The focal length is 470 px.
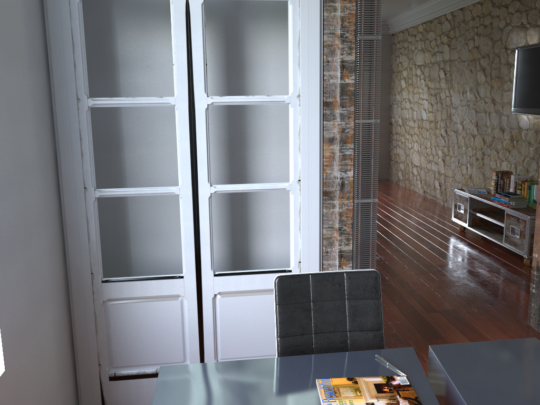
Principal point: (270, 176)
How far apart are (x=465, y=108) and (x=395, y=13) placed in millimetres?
2497

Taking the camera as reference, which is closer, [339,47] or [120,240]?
[339,47]

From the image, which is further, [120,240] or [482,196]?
[482,196]

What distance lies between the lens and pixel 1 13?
1.69 metres

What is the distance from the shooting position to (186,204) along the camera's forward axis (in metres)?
2.29

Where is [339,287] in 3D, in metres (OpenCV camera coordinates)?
(0.28, 0.44, 1.85)

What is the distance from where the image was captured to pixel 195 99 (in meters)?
2.21

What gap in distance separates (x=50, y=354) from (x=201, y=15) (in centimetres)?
166

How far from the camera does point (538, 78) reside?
4.65 meters

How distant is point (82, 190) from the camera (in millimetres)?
2211

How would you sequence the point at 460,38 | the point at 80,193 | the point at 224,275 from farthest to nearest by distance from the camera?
the point at 460,38, the point at 224,275, the point at 80,193

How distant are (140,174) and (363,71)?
131cm

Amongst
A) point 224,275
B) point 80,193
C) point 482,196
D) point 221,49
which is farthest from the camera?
point 482,196

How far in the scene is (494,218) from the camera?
500cm

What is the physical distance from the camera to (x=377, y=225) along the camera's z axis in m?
5.93

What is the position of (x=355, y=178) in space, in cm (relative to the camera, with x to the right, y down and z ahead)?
(43, 1, 235)

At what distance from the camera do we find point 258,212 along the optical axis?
2.70 metres

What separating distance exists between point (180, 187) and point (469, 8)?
5433 mm

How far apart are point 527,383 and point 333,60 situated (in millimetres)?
1530

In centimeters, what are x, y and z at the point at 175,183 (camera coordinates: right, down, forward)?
(-53, 4, 262)

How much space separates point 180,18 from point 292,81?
23.4 inches

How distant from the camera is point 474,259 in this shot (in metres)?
4.65

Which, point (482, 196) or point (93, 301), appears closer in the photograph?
point (93, 301)
